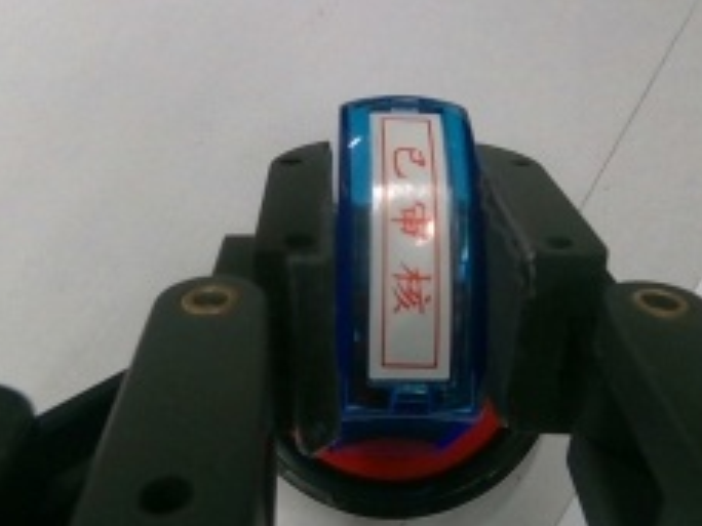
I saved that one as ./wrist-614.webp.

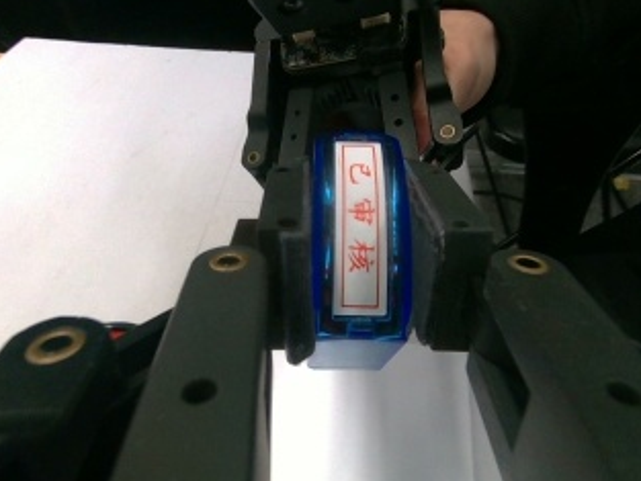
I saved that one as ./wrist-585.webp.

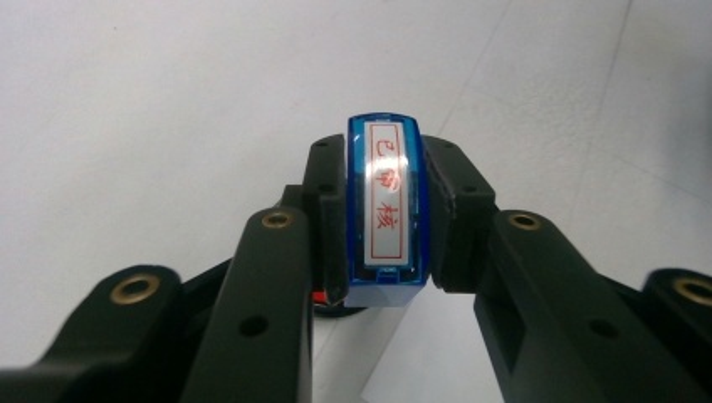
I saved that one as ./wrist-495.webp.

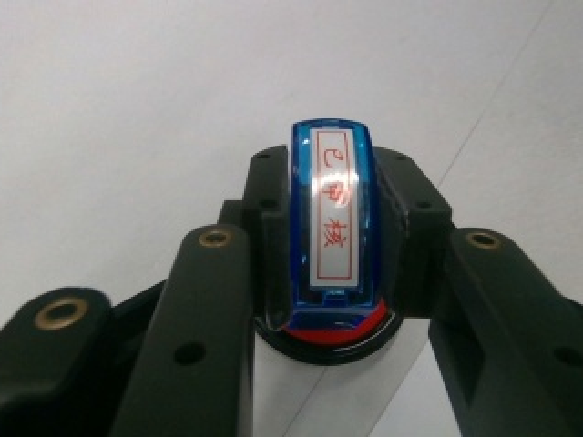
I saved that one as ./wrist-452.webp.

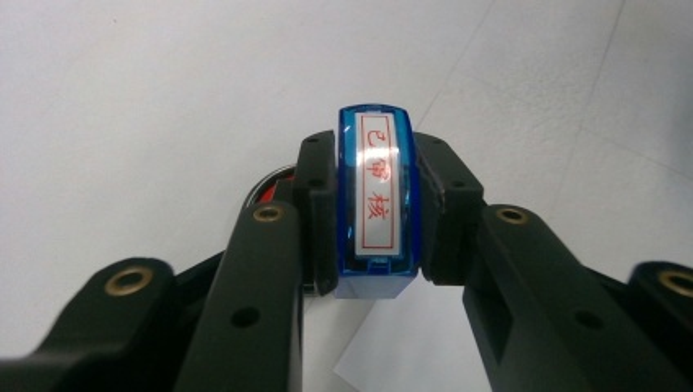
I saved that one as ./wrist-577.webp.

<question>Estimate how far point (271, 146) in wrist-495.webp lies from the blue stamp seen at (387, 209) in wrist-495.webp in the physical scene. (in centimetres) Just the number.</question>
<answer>13.5</answer>
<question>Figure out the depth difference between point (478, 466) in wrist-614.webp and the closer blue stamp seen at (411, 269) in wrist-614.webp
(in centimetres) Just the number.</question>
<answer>2.7</answer>
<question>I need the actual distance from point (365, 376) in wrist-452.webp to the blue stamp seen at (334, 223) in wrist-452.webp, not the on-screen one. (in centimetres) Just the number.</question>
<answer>8.1</answer>
